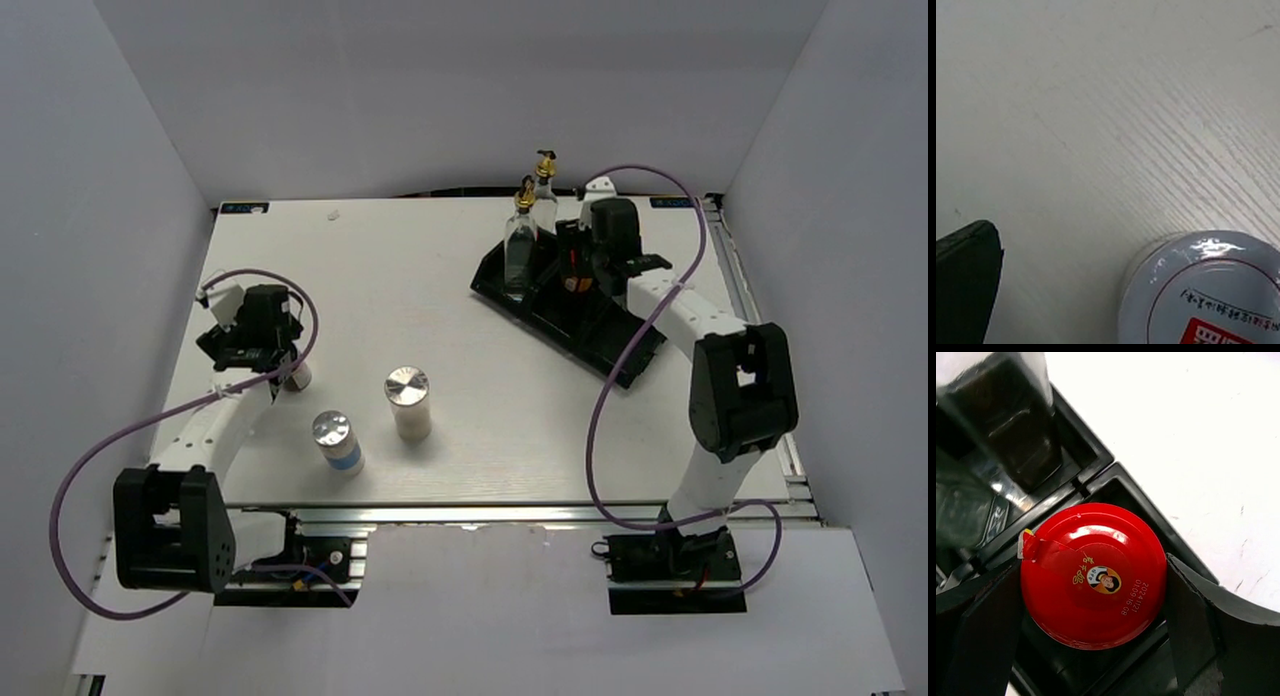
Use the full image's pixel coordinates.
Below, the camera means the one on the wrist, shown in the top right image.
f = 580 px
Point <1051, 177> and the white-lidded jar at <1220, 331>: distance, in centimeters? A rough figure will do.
Approx. 13 cm

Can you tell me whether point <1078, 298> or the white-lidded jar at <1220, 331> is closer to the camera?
The white-lidded jar at <1220, 331>

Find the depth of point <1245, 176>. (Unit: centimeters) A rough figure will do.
Approx. 27 cm

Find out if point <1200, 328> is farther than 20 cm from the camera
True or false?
False

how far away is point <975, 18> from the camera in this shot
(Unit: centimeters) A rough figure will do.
Approx. 28 cm

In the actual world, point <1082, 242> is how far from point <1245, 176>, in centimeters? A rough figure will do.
Approx. 8 cm

